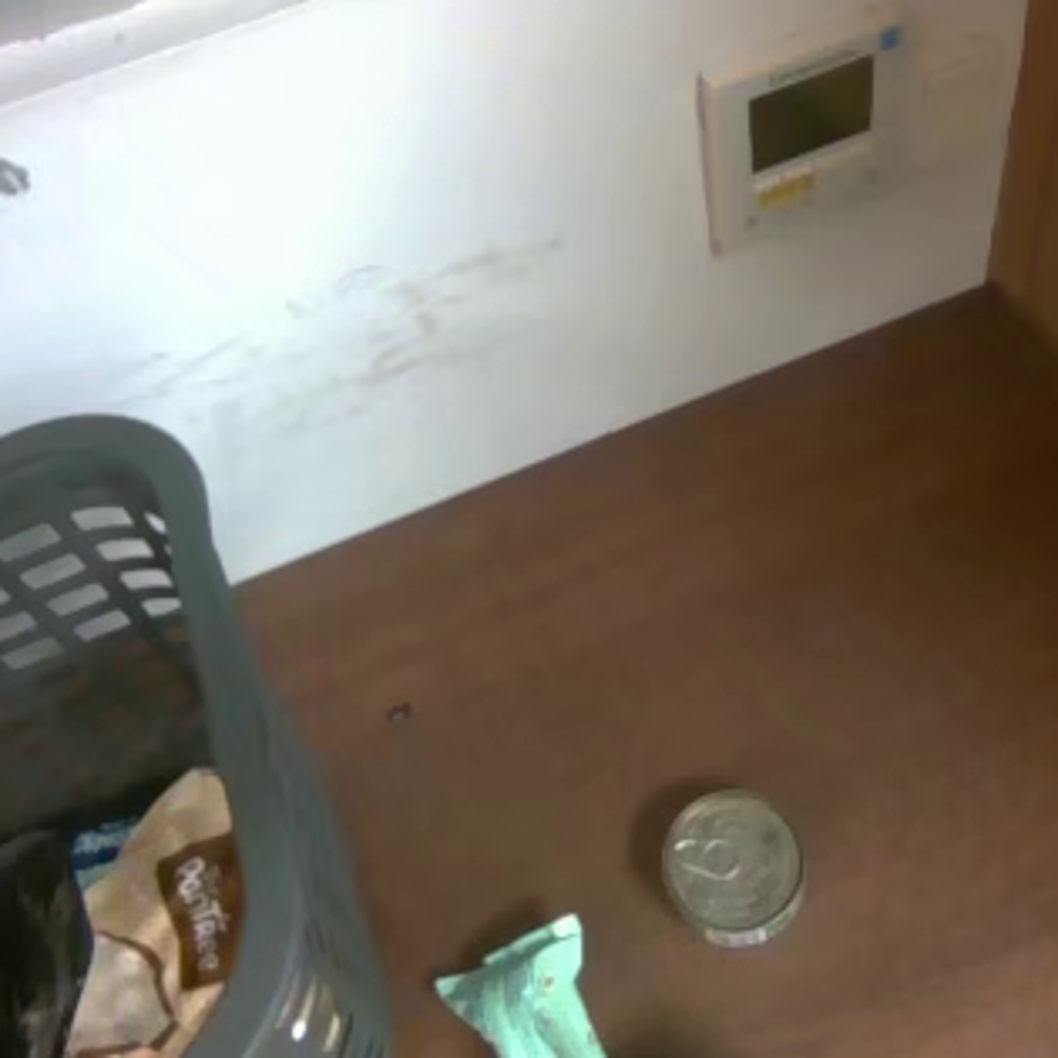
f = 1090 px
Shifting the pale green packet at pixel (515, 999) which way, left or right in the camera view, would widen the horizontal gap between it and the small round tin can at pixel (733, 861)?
Left.

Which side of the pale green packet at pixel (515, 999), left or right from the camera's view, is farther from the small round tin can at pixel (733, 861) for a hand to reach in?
Left.

